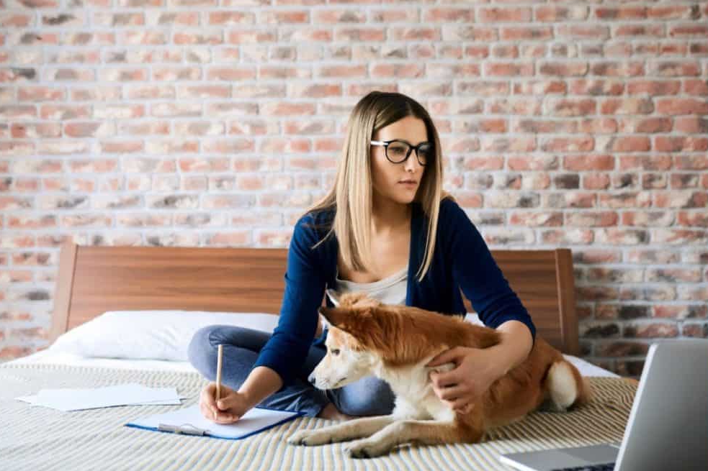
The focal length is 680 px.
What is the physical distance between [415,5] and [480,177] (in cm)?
90

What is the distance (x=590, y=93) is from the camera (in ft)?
10.8

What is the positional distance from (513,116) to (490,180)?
0.33m

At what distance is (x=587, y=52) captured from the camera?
328 cm

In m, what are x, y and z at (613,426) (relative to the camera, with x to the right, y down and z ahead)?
(0.64, 0.48, 1.69)

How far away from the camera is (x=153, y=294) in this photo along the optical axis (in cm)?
316

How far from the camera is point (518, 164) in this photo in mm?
3274

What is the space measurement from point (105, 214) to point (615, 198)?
97.4 inches

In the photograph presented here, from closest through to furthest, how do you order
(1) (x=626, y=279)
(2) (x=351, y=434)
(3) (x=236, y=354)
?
(2) (x=351, y=434) < (3) (x=236, y=354) < (1) (x=626, y=279)

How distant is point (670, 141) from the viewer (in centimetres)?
327

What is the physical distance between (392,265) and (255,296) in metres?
1.42

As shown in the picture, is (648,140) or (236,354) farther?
(648,140)

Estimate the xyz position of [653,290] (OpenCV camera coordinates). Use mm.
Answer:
(1427, 261, 3244)

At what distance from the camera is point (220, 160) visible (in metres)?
3.31

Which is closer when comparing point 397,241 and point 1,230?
point 397,241

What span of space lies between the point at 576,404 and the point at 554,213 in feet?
4.99

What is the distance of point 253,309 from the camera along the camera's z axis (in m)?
3.14

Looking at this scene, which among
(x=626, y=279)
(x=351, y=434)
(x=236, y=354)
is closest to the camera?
(x=351, y=434)

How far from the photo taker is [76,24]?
3.32 meters

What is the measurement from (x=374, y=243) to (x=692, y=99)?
2.19m

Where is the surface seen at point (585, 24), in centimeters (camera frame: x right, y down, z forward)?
(111, -102, 328)

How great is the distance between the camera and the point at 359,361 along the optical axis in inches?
56.5

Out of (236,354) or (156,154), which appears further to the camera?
(156,154)
